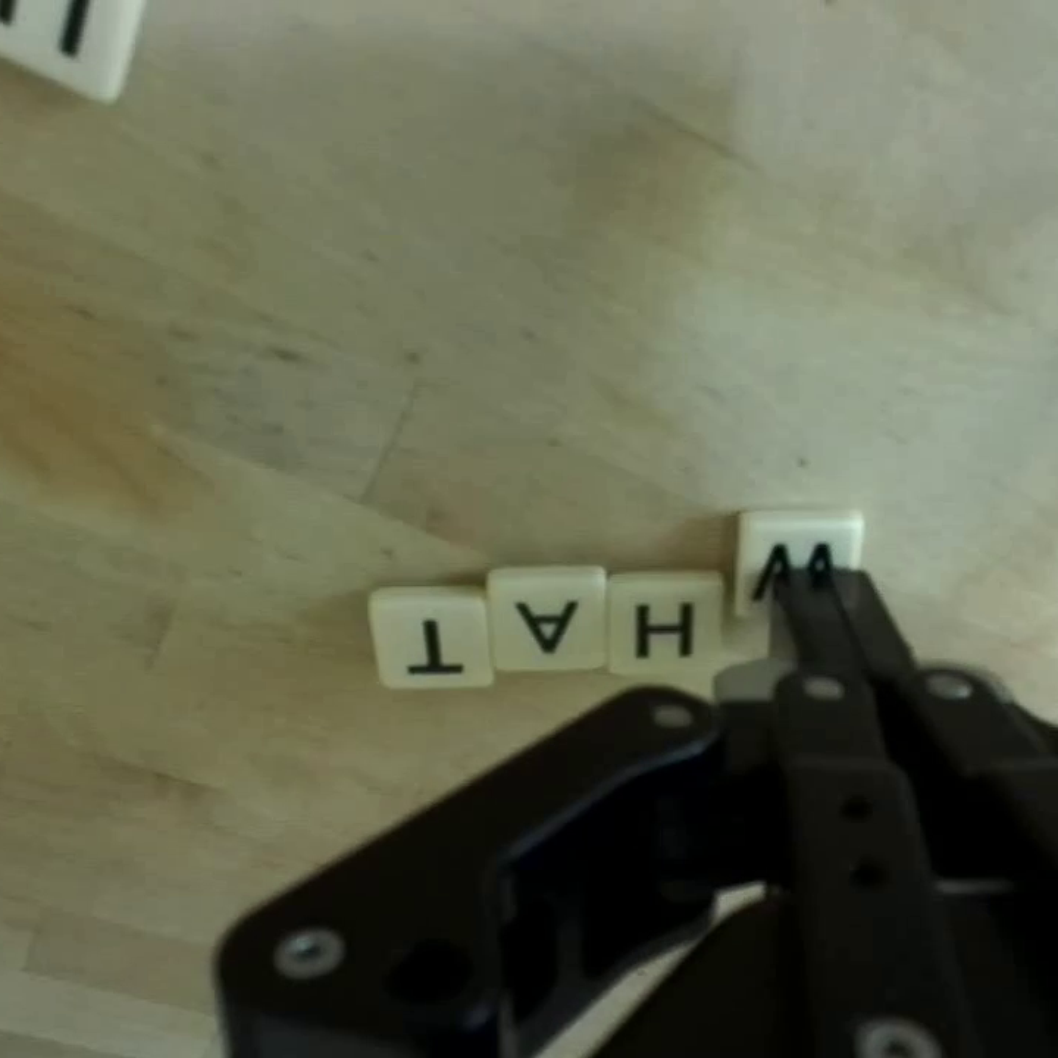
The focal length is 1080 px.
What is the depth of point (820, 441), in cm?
15.9
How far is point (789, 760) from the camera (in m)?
0.106
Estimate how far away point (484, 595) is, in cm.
17.0
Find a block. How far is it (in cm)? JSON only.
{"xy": [428, 619], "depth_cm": 17.1}
